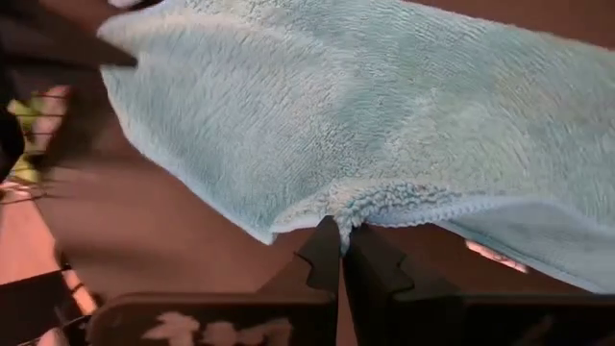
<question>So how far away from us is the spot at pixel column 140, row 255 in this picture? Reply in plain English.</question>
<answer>The estimated depth of the spot at pixel column 140, row 255 from the camera is 347 millimeters.</answer>
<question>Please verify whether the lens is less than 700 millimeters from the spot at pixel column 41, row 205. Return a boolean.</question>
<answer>True</answer>
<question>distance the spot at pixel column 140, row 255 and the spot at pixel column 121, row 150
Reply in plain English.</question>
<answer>The distance of the spot at pixel column 140, row 255 from the spot at pixel column 121, row 150 is about 123 millimeters.</answer>
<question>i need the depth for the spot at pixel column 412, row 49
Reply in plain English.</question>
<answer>The z-distance from the camera to the spot at pixel column 412, row 49 is 172 millimeters.</answer>
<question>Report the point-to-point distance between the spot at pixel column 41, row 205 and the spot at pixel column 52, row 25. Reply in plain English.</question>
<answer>The 3D distance between the spot at pixel column 41, row 205 and the spot at pixel column 52, row 25 comes to 453 millimeters.</answer>
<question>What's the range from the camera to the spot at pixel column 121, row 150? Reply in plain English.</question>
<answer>The spot at pixel column 121, row 150 sits 360 millimeters from the camera.</answer>
